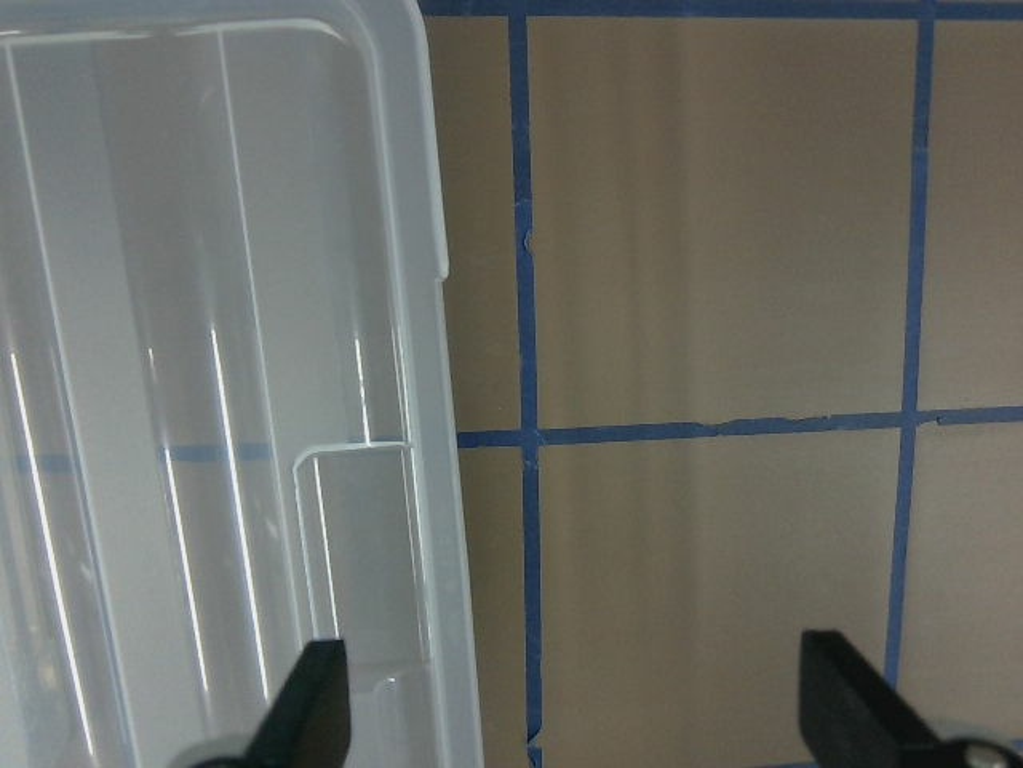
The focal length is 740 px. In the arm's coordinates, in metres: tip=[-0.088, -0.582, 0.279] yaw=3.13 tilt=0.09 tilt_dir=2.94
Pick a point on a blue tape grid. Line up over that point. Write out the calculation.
Blue tape grid: pixel (528, 439)
Spot straight below the gripper: (495, 431)
Gap right in the picture ≈ 0.019 m
Gap up in the picture ≈ -0.005 m
Picture right, in the arm's axes = (cos(yaw), sin(yaw)) = (cos(3.13), sin(3.13)) = (-1.000, 0.012)
Picture up, in the arm's axes = (-sin(yaw), cos(yaw)) = (-0.012, -1.000)
Move = gap right × picture right + gap up × picture up = 0.019 × (-1.000, 0.012) + (-0.005) × (-0.012, -1.000) = (-0.019, 0.005) m
Target = tip + move = (-0.088, -0.582) + (-0.019, 0.005) = (-0.107, -0.577) m
Length of the move = √((-0.019)² + 0.005²) = 0.01965 m
Lined up already (within 0.02 m)? 0.01965 < 0.02, so yes
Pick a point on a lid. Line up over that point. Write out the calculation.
Lid: pixel (229, 471)
Spot straight below the gripper: (495, 431)
Gap right in the picture ≈ -0.154 m
Gap up in the picture ≈ -0.018 m
Picture right, in the arm's axes = (cos(yaw), sin(yaw)) = (cos(3.13), sin(3.13)) = (-1.000, 0.012)
Picture up, in the arm's axes = (-sin(yaw), cos(yaw)) = (-0.012, -1.000)
Move = gap right × picture right + gap up × picture up = -0.154 × (-1.000, 0.012) + (-0.018) × (-0.012, -1.000) = (0.154, 0.016) m
Target = tip + move = (-0.088, -0.582) + (0.154, 0.016) = (0.066, -0.566) m
Length of the move = √(0.154² + 0.016²) = 0.155 m
Lined up already (within 0.02 m)? 0.155 ≥ 0.02, so no
